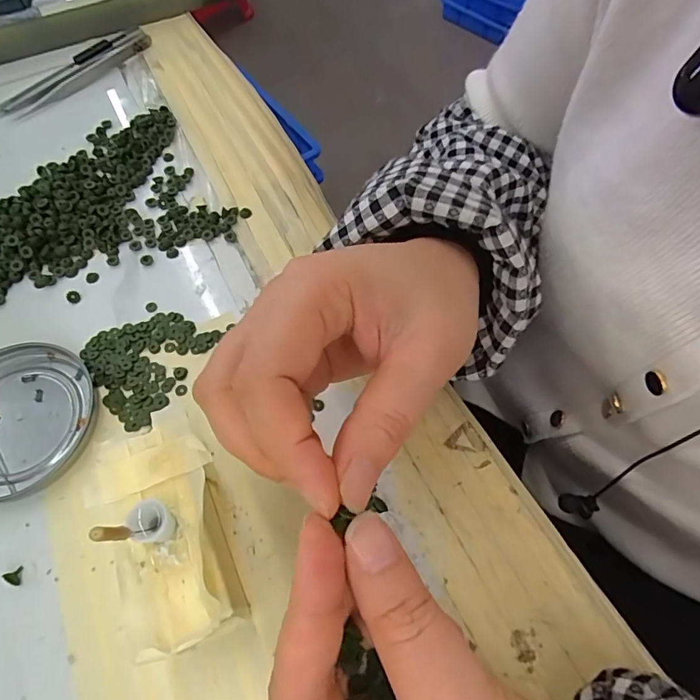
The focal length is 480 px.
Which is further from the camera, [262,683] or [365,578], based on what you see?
[262,683]

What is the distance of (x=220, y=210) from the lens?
0.289 meters

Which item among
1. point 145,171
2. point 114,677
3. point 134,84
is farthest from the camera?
point 134,84

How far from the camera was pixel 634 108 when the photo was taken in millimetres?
195

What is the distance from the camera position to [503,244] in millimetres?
186

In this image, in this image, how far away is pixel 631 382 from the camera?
224 millimetres

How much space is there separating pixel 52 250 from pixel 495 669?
30.8 cm

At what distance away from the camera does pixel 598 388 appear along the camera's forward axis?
29.1cm

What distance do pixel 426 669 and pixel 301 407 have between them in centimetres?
7.1

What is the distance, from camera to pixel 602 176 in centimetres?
21.0

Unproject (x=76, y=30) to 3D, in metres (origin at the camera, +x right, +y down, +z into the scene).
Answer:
(-0.228, -0.266, 0.381)

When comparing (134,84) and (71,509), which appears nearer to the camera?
(71,509)

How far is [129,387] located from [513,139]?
25.4cm

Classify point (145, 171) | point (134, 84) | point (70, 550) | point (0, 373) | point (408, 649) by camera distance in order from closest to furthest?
point (408, 649) → point (70, 550) → point (0, 373) → point (145, 171) → point (134, 84)

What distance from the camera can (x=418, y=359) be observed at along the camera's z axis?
0.513 ft

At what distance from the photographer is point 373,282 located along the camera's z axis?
0.528ft

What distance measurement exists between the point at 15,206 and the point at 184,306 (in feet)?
0.435

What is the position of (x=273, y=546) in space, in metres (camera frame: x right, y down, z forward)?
(-0.033, 0.085, 0.205)

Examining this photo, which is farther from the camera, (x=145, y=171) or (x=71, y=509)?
(x=145, y=171)

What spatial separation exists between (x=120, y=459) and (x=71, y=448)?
2.11 inches

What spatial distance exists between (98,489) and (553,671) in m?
0.186

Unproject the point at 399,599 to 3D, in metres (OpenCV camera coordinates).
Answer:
(0.013, 0.066, 0.128)

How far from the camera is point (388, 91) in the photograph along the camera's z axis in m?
1.716
